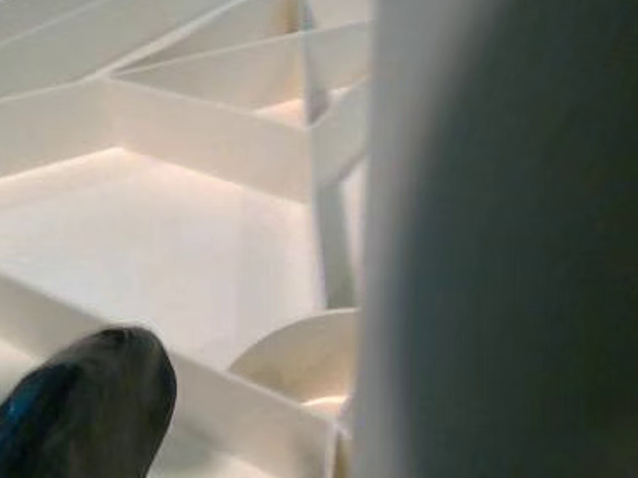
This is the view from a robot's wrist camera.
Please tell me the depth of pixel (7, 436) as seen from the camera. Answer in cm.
It's 6.7 cm away.
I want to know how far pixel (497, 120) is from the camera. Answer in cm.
Maybe 8.0 cm.
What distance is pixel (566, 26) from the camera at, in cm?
7.0 cm or so.
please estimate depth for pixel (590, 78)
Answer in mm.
About 70 mm.
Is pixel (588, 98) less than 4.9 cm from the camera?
No
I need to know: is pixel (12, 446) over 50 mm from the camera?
Yes
